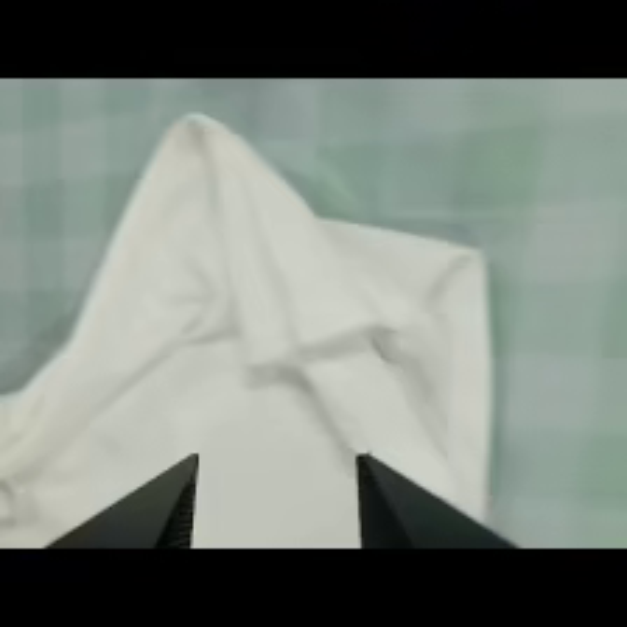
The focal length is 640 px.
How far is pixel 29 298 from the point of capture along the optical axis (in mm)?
493

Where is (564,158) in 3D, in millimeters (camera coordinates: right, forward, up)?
(136, 300, 89)

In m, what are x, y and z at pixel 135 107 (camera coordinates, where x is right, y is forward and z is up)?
(-0.089, 0.420, 0.158)

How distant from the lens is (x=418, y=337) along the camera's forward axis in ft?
1.15

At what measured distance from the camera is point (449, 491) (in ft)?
1.16

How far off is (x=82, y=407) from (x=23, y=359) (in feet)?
0.28

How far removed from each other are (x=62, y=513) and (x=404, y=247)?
0.30 m

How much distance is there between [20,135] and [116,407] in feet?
0.71

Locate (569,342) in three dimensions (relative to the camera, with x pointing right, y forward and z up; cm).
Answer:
(14.5, 31.4, 0.3)

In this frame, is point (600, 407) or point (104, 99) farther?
point (104, 99)

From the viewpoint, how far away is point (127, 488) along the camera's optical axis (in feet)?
1.46

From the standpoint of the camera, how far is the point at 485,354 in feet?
1.09

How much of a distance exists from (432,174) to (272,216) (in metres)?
0.10

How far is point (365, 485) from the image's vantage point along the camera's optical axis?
182mm

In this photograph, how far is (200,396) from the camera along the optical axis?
42.4 cm

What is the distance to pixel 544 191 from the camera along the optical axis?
1.007ft

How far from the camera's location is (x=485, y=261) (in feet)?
1.07

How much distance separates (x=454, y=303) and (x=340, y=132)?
4.44 inches

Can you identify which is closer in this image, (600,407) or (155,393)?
(600,407)

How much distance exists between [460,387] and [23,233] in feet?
1.12
